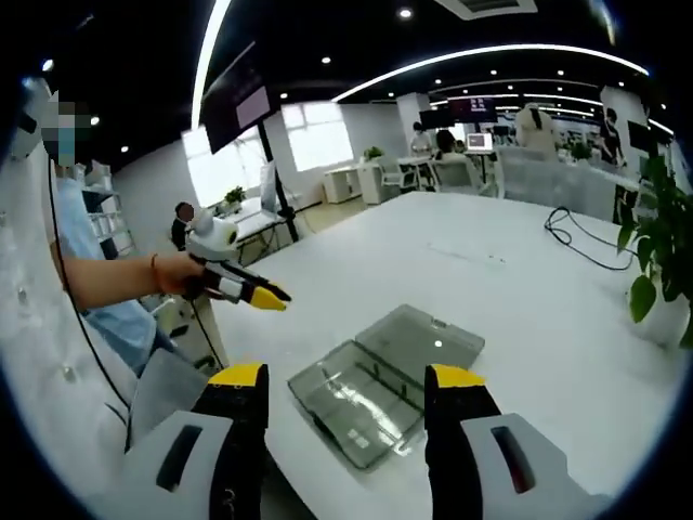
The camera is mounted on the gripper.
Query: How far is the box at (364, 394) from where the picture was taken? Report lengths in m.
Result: 0.3 meters
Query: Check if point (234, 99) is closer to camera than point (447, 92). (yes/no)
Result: yes
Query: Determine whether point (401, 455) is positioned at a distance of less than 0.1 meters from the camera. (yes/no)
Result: no
